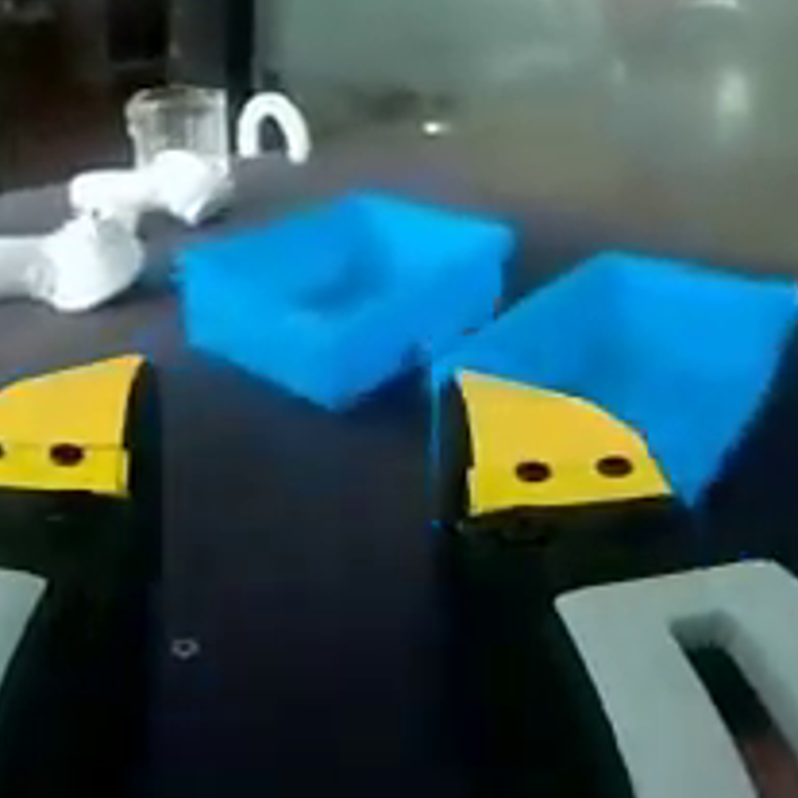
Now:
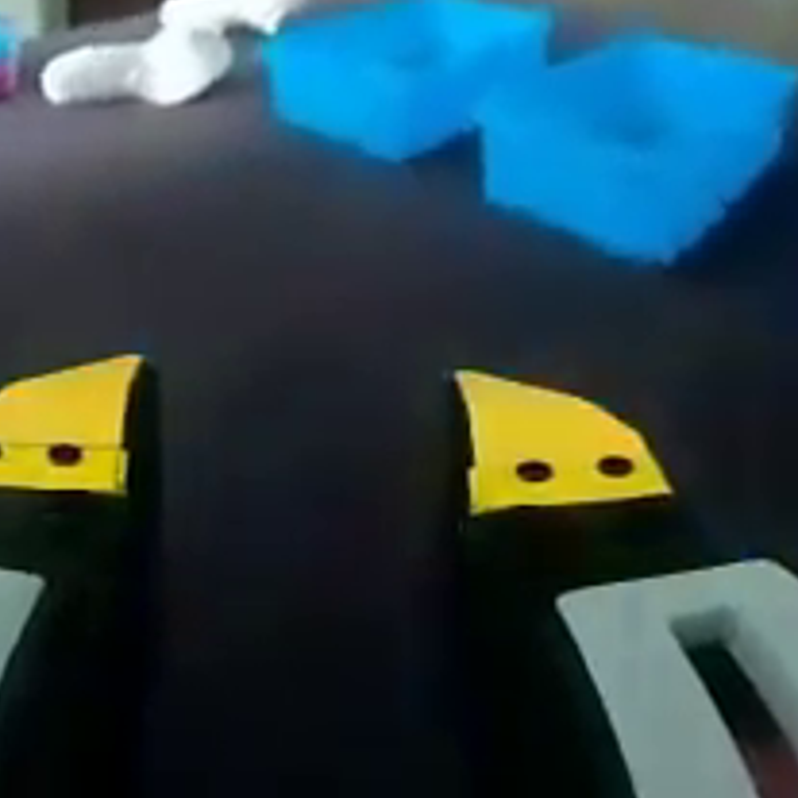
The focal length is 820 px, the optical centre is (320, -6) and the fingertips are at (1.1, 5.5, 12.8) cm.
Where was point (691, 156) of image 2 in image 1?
[684, 405]
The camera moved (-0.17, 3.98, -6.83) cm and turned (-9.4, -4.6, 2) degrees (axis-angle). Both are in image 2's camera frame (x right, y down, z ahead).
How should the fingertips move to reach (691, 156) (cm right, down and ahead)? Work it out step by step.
In image 1: (684, 405)
Lens distortion: too large to triangulate
Estimated depth ≈ 31.6 cm
Right of the camera ≈ 15.6 cm
Down from the camera ≈ 6.8 cm
Offset = (right, down, depth) − fingertips = (15.6, 6.8, 31.6) − (1.1, 5.5, 12.8) = (14.5, 1.3, 18.8) cm
Between the fingers? no
